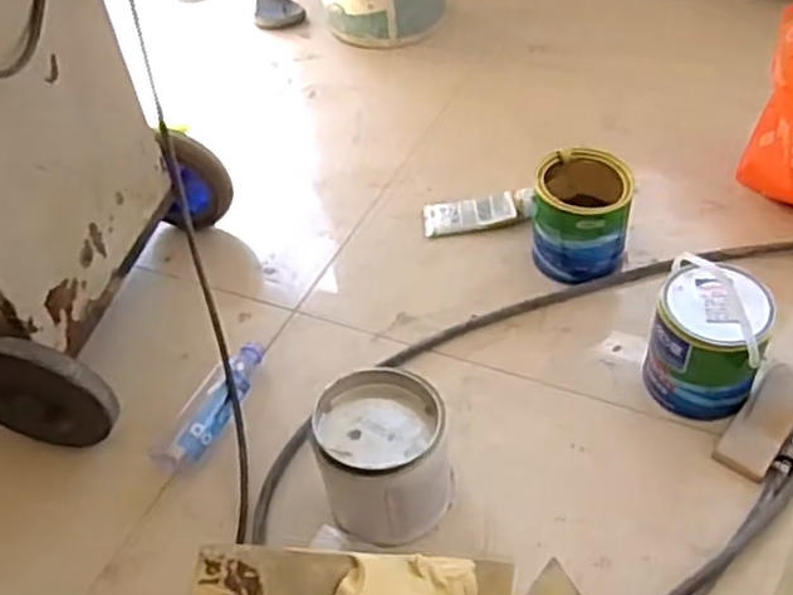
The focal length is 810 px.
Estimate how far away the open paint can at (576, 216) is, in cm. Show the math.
Opposite edges: (578, 147), (578, 285)
True size ≈ 21.7 cm
Apparent size = 285 - 147 = 138 px
Depth = focal length * true size / apparent size = 810 * 21.7 / 138 = 127.4 cm
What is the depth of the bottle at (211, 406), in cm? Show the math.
Opposite edges: (250, 344), (175, 468)
True size ≈ 19.9 cm
Apparent size = sqrt((250 - 175)^2 + (468 - 344)^2) = 145 px
Depth = focal length * true size / apparent size = 810 * 19.9 / 145 = 111.2 cm
